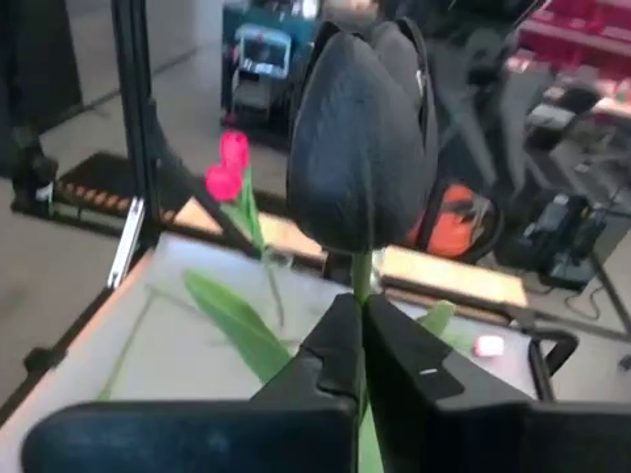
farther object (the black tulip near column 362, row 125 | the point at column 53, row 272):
point at column 53, row 272
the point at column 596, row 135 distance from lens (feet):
12.5
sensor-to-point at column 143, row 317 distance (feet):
2.2
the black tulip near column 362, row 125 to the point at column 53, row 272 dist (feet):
6.6
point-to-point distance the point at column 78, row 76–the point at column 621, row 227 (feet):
10.9
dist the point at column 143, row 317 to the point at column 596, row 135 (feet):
14.3
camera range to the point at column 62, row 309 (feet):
5.4
